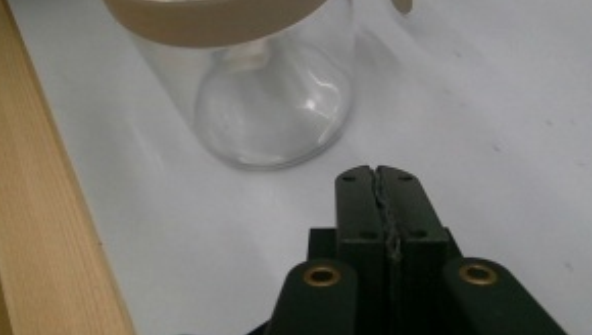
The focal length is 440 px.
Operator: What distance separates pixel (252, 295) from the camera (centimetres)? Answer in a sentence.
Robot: I'd say 16.8 centimeters.
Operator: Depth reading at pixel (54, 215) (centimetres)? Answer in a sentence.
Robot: The depth is 21.3 centimeters.
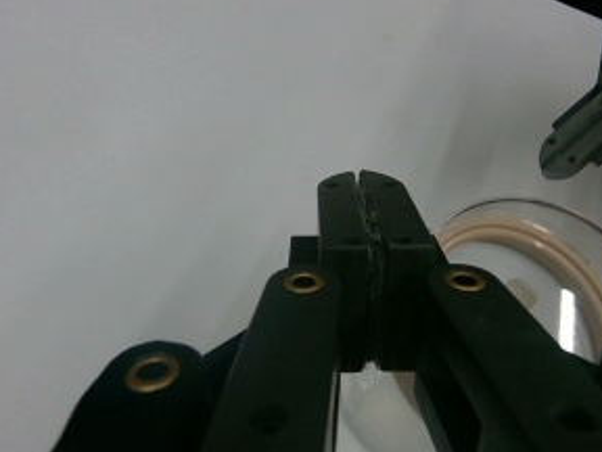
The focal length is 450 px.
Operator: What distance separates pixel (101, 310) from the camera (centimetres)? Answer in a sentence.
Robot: I'd say 21.2 centimeters.
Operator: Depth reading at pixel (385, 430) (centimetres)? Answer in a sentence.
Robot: The depth is 20.6 centimeters.
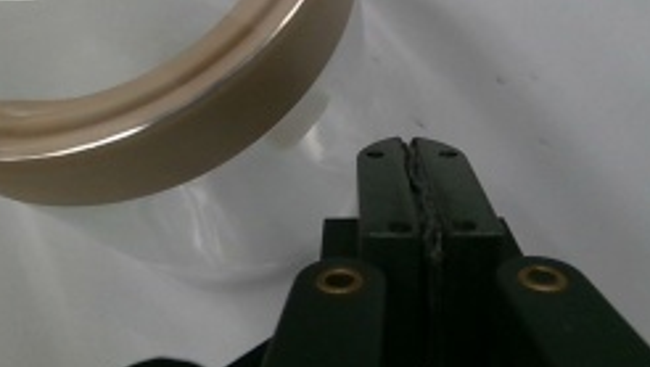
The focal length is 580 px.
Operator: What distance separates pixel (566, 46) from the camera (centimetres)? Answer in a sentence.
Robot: I'd say 16.5 centimeters.
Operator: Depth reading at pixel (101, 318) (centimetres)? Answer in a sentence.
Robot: The depth is 16.0 centimeters.
